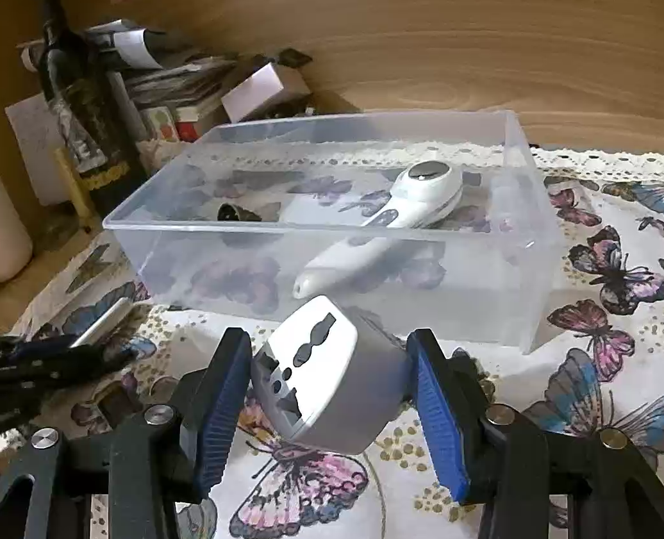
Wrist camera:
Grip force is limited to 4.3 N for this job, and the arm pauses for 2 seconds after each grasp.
Which is further off, the white travel adapter at (320,376) or the dark bottle at (77,88)?
dark bottle
depth of the spot at pixel (392,19) relative to the spot at pixel (564,320), how much more
Measure in centimetres. A rough figure will do. Just the number.
15
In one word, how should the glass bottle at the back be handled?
Carefully
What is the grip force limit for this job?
4.3 N
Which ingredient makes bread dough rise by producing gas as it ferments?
Yeast
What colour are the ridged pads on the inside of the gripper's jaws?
Blue
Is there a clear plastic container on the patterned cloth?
Yes, a clear plastic container is sitting on the cloth.
